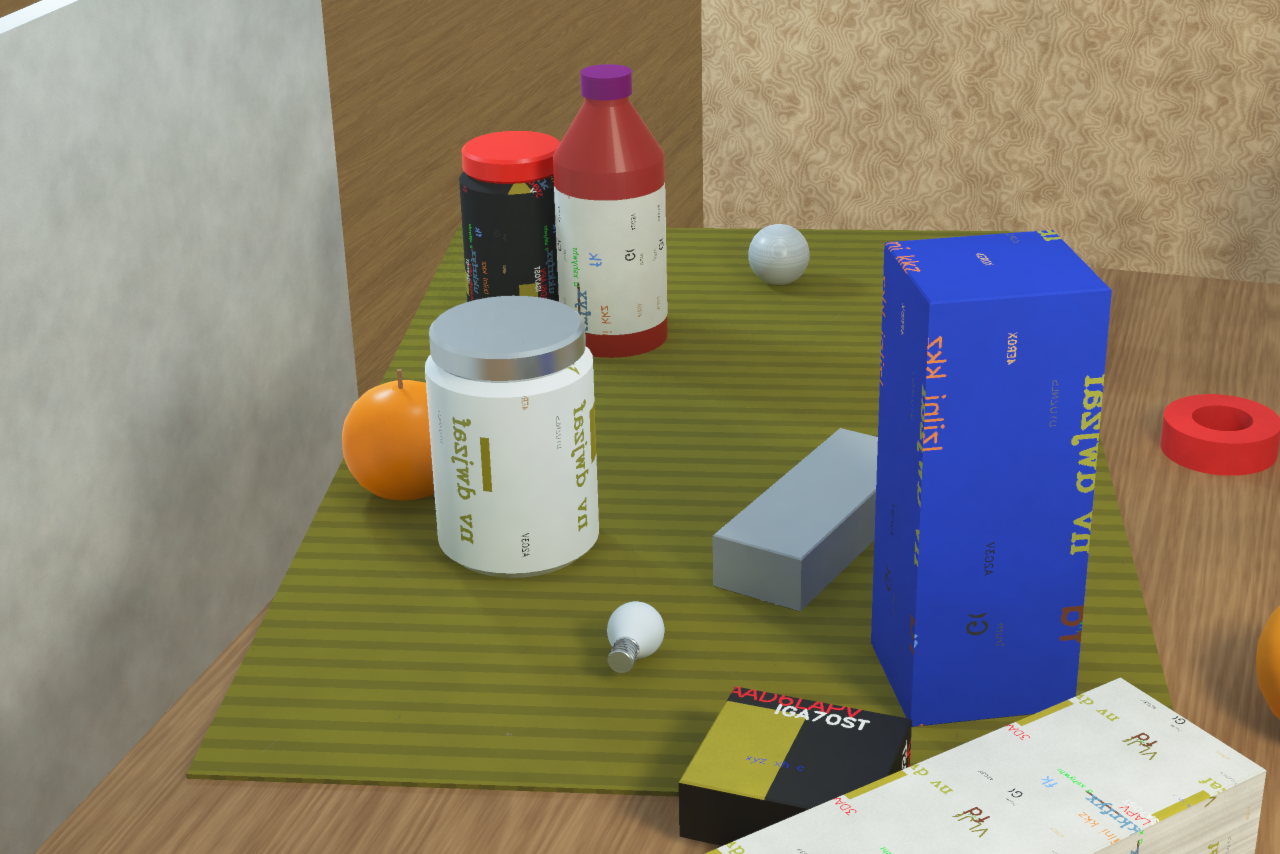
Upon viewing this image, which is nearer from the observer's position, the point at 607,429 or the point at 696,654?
the point at 696,654

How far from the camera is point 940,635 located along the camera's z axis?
0.817m

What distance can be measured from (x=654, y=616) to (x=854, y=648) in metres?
0.093

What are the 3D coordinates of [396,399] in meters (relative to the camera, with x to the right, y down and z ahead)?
(-0.124, -0.014, 1.005)

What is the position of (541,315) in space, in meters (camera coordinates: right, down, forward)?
(-0.047, -0.053, 0.943)

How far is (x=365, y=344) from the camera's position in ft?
10.540

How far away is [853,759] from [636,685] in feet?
0.433

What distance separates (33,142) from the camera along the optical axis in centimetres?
110.6

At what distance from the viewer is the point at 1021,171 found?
155.7 centimetres

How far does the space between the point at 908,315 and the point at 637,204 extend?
0.395 meters

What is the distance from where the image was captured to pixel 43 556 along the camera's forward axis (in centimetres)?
116.2

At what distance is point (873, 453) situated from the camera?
100.4 centimetres

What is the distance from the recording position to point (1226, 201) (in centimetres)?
151.7

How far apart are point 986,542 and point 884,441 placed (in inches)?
2.62

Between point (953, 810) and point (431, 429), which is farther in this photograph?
point (431, 429)

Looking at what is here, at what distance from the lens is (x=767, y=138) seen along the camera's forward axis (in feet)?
5.285

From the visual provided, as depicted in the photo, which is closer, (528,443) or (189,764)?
(189,764)

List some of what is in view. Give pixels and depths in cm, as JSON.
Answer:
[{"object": "ball", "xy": [778, 254], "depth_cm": 126.5}, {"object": "block", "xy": [802, 525], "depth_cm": 93.8}]
